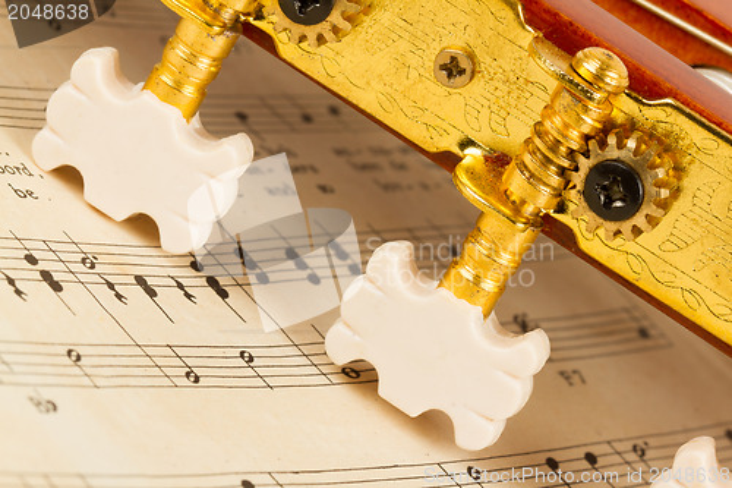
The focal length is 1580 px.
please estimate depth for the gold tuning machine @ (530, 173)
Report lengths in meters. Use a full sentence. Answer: From where the picture was taken, the gold tuning machine @ (530, 173) is about 0.154 meters away.
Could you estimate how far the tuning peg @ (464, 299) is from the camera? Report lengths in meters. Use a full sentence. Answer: The camera is separated from the tuning peg @ (464, 299) by 0.159 meters.
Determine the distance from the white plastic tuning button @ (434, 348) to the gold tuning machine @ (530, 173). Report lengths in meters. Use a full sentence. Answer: In the real scene, the white plastic tuning button @ (434, 348) and the gold tuning machine @ (530, 173) are separated by 0.021 meters, point to point.
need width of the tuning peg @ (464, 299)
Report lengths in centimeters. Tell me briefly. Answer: The estimated width of the tuning peg @ (464, 299) is 1.8 centimeters.
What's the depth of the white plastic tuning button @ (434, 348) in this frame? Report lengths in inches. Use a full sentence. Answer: Measured from the camera, the white plastic tuning button @ (434, 348) is 6.3 inches away.
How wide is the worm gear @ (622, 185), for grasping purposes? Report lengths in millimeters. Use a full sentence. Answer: Side to side, the width of the worm gear @ (622, 185) is about 11 millimeters.
